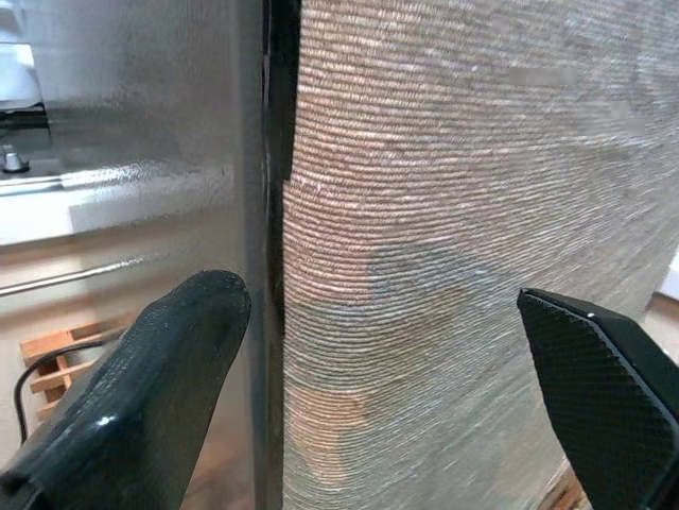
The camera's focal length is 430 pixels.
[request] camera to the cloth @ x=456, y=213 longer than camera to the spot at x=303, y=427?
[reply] No
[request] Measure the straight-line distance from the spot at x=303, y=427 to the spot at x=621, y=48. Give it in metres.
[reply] Roughly 0.142 m
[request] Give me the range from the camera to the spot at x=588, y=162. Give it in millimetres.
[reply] Roughly 131 mm
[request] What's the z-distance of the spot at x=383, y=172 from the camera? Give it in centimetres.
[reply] Roughly 9.0 cm
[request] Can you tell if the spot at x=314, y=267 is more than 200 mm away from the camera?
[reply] No
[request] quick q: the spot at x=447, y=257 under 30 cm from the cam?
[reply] Yes
